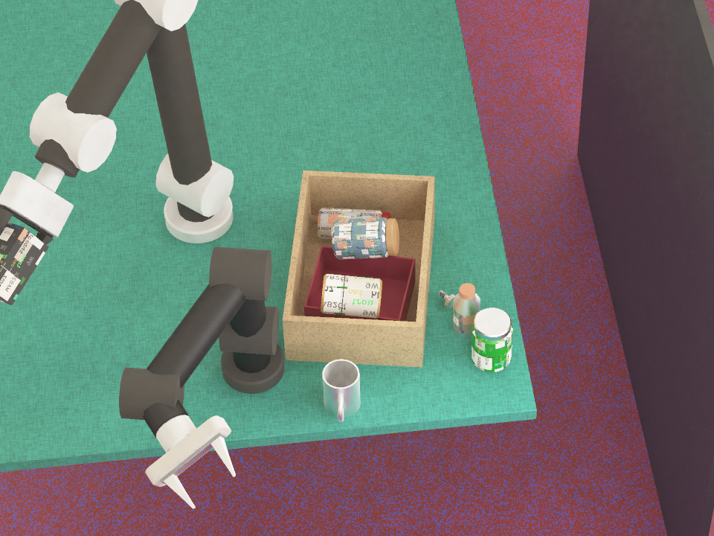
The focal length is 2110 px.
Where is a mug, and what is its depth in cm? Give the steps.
Position in the image: (341, 388)
Edge pixels: (340, 359), (343, 419)
Size in pixels = sqrt((343 - 340)^2 + (419 - 359)^2) = 60 px
True size ≈ 11.1 cm
Depth = focal length * true size / size in pixels = 2110 * 11.1 / 60 = 390.4 cm
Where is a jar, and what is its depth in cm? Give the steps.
Position in the image: (491, 339)
Edge pixels: (491, 371), (492, 307)
Size in pixels = sqrt((492 - 491)^2 + (371 - 307)^2) = 64 px
True size ≈ 12.4 cm
Depth = focal length * true size / size in pixels = 2110 * 12.4 / 64 = 408.8 cm
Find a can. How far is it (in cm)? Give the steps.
Position in the image: (351, 295)
Edge pixels: (322, 293), (380, 298)
Size in pixels = sqrt((380 - 322)^2 + (298 - 293)^2) = 58 px
True size ≈ 10.9 cm
Depth = focal length * true size / size in pixels = 2110 * 10.9 / 58 = 396.5 cm
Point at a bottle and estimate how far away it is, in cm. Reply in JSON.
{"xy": [465, 310], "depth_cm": 396.6}
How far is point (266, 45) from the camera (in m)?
4.564
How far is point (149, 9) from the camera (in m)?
3.690
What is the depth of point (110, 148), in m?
3.773
